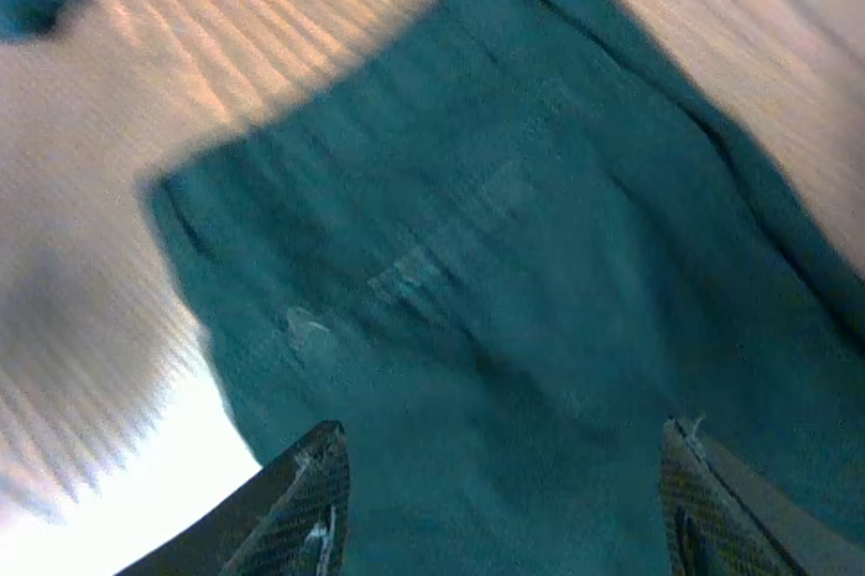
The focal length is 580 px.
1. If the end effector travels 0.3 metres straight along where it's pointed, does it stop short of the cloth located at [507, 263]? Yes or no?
No.
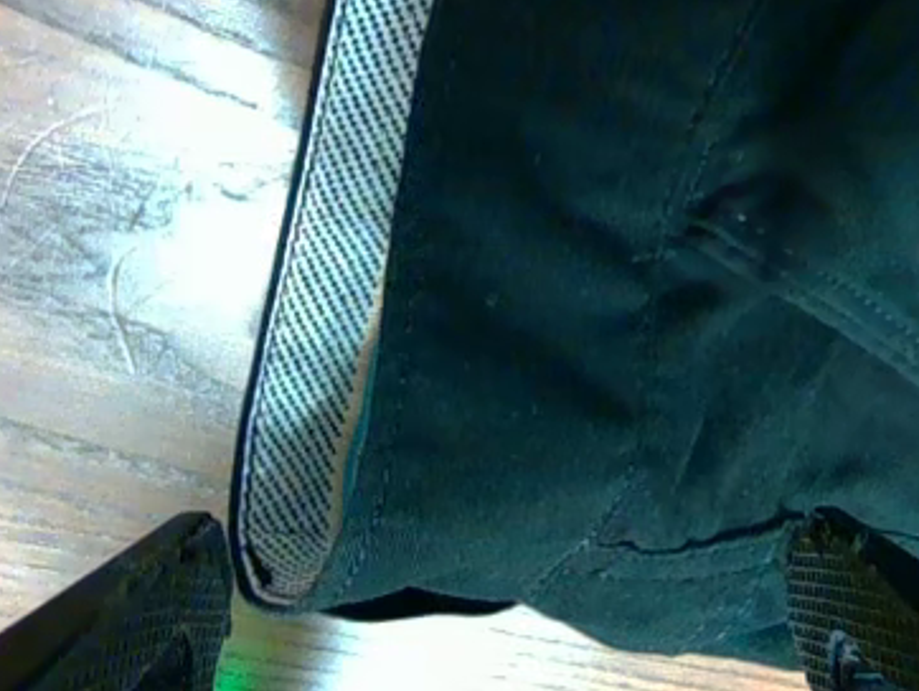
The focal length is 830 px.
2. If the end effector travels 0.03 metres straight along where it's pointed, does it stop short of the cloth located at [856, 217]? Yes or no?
Yes.
